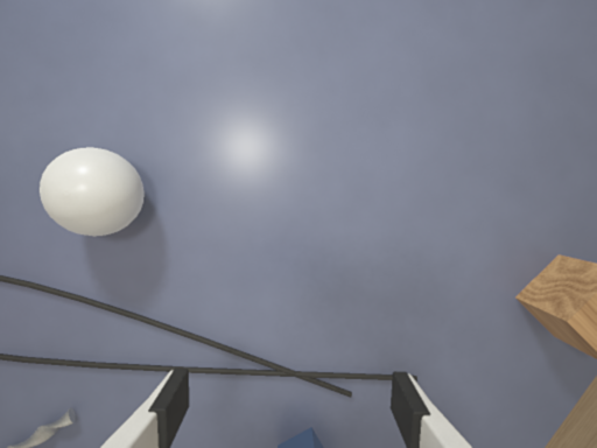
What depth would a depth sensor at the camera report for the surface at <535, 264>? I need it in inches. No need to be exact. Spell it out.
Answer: Ten inches.
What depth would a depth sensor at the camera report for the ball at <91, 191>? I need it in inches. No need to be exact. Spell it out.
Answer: Seven inches.
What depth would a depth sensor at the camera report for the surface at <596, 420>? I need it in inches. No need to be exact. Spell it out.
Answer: Forty-five inches.
